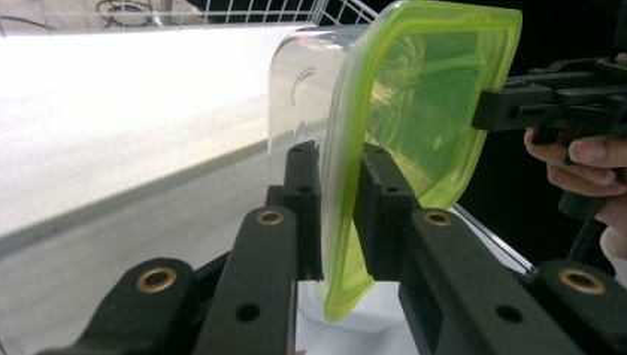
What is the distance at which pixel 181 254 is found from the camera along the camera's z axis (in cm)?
34.8

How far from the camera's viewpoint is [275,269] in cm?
6.0

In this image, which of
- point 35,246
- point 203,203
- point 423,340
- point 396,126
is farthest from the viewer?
point 203,203

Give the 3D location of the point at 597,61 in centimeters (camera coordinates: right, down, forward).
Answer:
(18.5, -7.5, 20.9)

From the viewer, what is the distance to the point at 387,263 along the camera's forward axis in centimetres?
9.0

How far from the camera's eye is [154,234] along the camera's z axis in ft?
1.150

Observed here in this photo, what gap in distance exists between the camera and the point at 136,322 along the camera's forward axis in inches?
1.98

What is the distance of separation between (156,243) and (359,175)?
1.024 ft

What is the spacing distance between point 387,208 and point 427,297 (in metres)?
0.023

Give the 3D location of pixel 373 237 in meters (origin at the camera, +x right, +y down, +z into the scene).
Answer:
(0.016, 0.016, 0.086)

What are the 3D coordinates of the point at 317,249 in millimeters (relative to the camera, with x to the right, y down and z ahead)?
(1, 19, 86)

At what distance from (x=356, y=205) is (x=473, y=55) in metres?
0.131

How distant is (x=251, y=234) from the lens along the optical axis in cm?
7.0

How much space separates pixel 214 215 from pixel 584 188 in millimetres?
354

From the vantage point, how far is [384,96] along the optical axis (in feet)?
0.554

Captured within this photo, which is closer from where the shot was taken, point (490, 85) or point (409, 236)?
point (409, 236)

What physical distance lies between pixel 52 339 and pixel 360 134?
0.316 meters

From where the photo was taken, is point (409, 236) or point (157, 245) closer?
point (409, 236)

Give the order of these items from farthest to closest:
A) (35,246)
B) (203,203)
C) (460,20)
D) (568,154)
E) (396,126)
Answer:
(203,203)
(35,246)
(568,154)
(396,126)
(460,20)

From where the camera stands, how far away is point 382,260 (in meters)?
0.089

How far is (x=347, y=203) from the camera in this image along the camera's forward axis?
10.3 centimetres

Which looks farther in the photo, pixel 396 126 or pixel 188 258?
pixel 188 258

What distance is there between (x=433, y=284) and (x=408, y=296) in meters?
0.021
